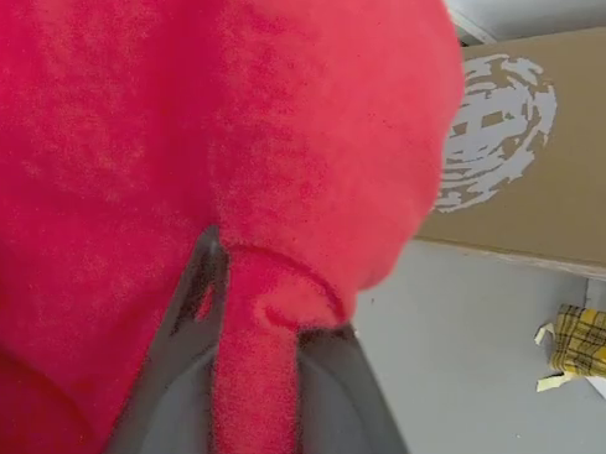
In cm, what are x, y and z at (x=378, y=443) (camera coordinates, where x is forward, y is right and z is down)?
(6.6, 0.8, 2.2)

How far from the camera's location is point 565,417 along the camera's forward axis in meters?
1.07

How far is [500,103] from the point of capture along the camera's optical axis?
67.0 cm

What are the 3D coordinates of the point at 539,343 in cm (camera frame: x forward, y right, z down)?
(100.3, 36.8, 17.9)

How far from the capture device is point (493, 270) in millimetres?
907

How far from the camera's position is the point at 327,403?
70mm

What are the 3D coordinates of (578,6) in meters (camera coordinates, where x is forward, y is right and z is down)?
(0.684, 0.310, -0.248)

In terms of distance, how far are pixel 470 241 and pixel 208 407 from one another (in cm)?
62.7

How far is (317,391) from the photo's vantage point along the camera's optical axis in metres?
0.07

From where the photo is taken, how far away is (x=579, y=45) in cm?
62.2

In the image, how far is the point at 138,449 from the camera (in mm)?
62

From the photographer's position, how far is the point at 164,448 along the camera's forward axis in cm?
6.4

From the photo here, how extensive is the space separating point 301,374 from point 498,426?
3.150 ft

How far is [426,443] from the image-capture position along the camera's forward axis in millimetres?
843

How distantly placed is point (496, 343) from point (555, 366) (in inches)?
6.31

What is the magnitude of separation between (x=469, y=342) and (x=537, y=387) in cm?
20.6
